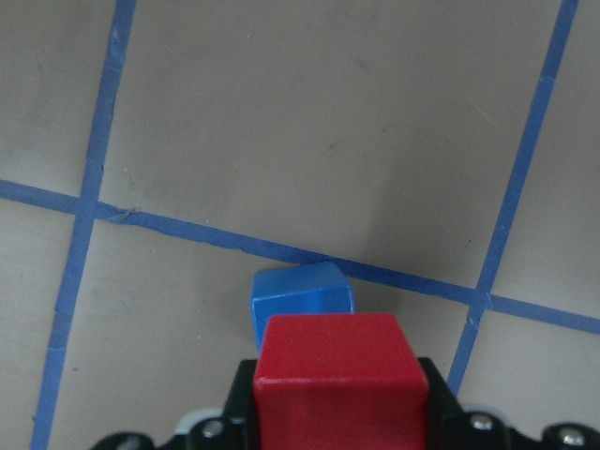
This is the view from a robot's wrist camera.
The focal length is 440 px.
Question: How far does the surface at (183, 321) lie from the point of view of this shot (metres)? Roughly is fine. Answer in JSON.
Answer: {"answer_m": 0.25}

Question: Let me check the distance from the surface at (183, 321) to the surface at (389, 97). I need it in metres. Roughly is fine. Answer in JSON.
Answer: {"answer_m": 0.17}

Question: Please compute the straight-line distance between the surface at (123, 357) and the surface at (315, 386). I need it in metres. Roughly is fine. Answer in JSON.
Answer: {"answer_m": 0.17}

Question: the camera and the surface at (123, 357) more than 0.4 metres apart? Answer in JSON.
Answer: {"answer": false}

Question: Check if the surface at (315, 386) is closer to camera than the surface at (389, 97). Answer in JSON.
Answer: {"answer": true}

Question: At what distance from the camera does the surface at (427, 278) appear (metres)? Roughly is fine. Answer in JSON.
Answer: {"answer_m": 0.26}

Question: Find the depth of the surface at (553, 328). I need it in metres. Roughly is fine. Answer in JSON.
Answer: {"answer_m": 0.27}

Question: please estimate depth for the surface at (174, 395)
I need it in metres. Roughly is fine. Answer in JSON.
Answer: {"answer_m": 0.26}

